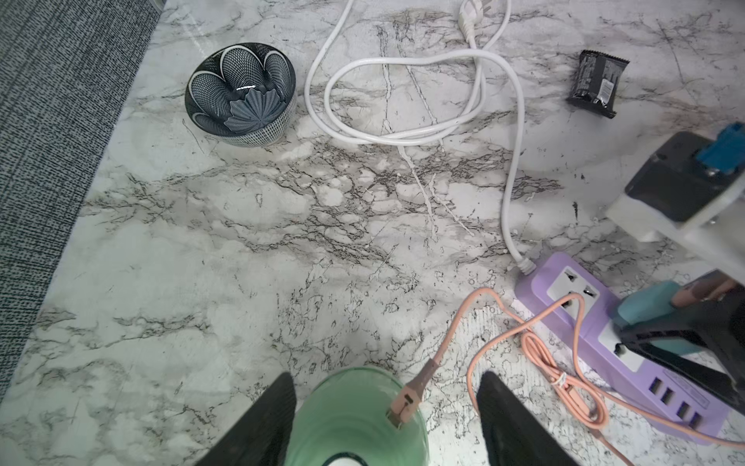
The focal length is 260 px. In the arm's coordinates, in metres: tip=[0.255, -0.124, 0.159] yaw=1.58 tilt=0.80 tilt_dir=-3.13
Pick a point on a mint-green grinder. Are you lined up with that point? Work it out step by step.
Mint-green grinder: pixel (345, 432)
Going straight down, the gripper lands at: (381, 353)
Offset right in the picture: about -0.017 m
Offset up in the picture: about -0.024 m
Picture right, in the arm's axes = (cos(yaw), sin(yaw)) = (cos(1.58), sin(1.58)) = (-0.009, 1.000)
Picture up, in the arm's axes = (-sin(yaw), cos(yaw)) = (-1.000, -0.009)
Move = offset right * picture right + offset up * picture up = -0.017 * (-0.009, 1.000) + (-0.024) * (-1.000, -0.009) = (0.024, -0.017) m
Goal = tip + move = (0.255, -0.124) + (0.024, -0.017) = (0.279, -0.141) m
Length of the move = sqrt(0.024^2 + (-0.017)^2) = 0.029 m
Lined up (within 0.02 m)? 0.029 >= 0.02, so no
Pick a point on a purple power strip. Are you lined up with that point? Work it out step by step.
Purple power strip: pixel (650, 387)
Going straight down, the gripper lands at: (381, 353)
Offset right in the picture: about 0.208 m
Offset up in the picture: about -0.022 m
Picture right, in the arm's axes = (cos(yaw), sin(yaw)) = (cos(1.58), sin(1.58)) = (-0.009, 1.000)
Picture up, in the arm's axes = (-sin(yaw), cos(yaw)) = (-1.000, -0.009)
Move = offset right * picture right + offset up * picture up = 0.208 * (-0.009, 1.000) + (-0.022) * (-1.000, -0.009) = (0.020, 0.208) m
Goal = tip + move = (0.255, -0.124) + (0.020, 0.208) = (0.275, 0.084) m
Length of the move = sqrt(0.020^2 + 0.208^2) = 0.209 m
Lined up (within 0.02 m)? 0.209 >= 0.02, so no
